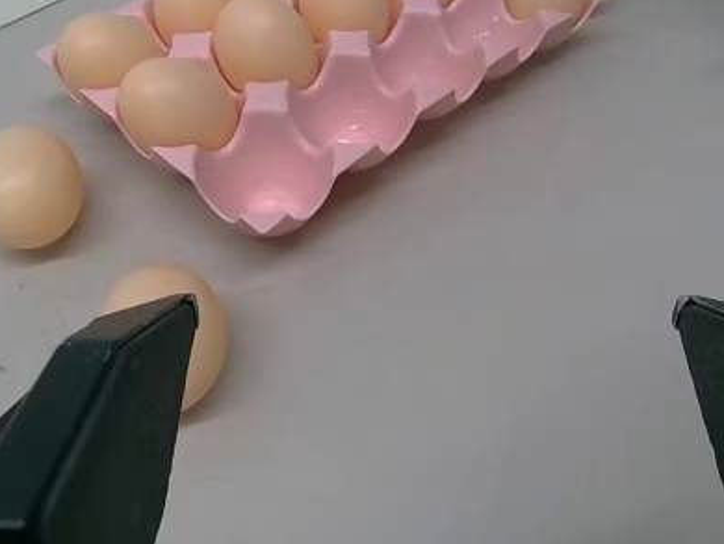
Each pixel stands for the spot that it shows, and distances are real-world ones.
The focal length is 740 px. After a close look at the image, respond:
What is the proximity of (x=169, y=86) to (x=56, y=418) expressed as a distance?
8.31 inches

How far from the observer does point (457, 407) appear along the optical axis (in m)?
0.228

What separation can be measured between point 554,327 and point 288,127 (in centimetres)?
11.9

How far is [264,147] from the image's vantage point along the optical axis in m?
0.271

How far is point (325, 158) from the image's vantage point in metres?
0.266

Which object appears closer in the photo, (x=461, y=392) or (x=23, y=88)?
(x=461, y=392)

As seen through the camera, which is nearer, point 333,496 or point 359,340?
point 333,496

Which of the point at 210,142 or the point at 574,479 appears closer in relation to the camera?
the point at 574,479

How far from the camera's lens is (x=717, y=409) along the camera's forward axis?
0.308 ft

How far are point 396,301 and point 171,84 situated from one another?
110mm

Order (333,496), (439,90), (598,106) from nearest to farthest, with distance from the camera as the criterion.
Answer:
(333,496)
(439,90)
(598,106)

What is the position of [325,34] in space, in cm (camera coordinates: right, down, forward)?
(-1.5, -9.8, 30.3)

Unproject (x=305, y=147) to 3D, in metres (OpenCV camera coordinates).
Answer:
(-0.021, -0.046, 0.270)

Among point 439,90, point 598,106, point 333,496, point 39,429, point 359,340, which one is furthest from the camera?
point 598,106

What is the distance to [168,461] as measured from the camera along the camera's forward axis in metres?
0.091

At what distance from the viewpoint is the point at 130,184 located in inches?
11.19

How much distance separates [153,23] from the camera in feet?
1.008

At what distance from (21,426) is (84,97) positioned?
0.237 metres

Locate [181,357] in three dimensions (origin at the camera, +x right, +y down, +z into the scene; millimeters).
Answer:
(-24, 12, 99)

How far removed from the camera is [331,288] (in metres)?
0.256

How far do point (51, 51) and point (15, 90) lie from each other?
4.2cm

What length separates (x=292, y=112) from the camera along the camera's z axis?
0.273 m

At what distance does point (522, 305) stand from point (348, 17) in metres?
0.139
